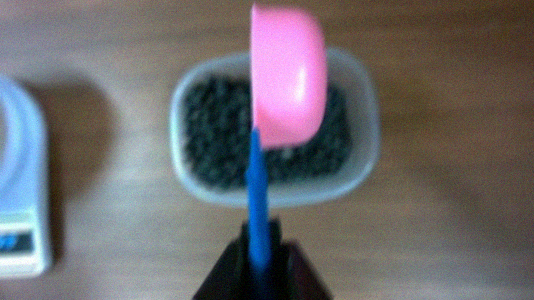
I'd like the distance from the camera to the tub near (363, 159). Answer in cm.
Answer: 21.8
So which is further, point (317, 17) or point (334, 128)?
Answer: point (317, 17)
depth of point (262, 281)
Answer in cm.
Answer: 7.6
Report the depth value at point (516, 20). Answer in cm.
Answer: 28.1
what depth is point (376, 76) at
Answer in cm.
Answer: 28.9
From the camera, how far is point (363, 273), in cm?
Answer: 27.7
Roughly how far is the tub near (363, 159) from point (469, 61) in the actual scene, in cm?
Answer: 17.0
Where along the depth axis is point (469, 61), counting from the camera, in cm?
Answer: 28.2
